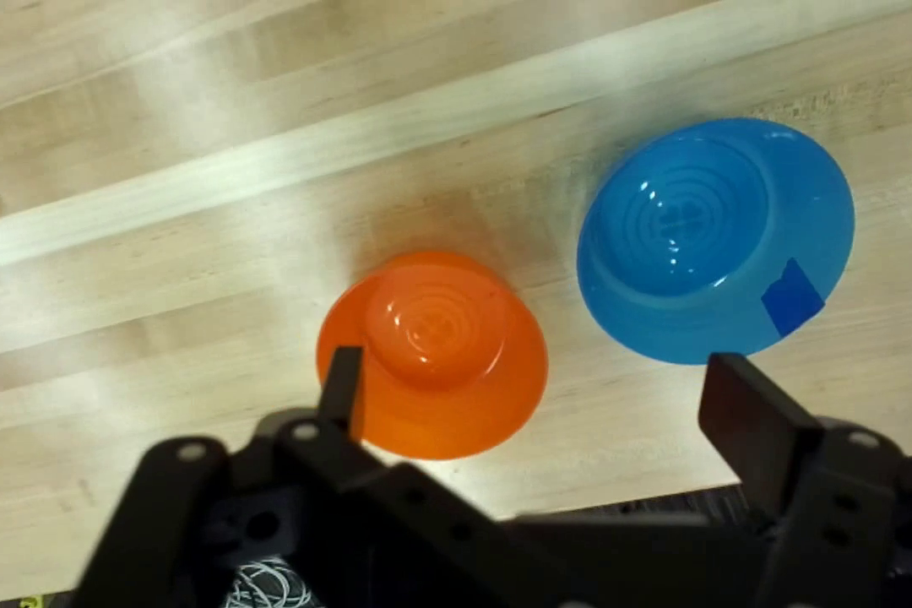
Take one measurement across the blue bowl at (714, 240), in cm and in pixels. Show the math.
Actual size ~ 13.4 cm
Opposite edges: (577, 269), (854, 211)
Size in pixels = sqrt((854 - 577)**2 + (269 - 211)**2) = 283 px
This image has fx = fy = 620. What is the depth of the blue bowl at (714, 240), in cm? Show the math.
Distance from the camera = focal length * actual size / size in pixels = 620 * 13.4 / 283 = 29.4 cm
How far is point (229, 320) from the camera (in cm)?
37.2
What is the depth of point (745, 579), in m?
0.083
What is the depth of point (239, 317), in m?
0.370
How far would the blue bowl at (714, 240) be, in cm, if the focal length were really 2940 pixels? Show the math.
Distance from the camera = focal length * actual size / size in pixels = 2940 * 13.4 / 283 = 139.2 cm
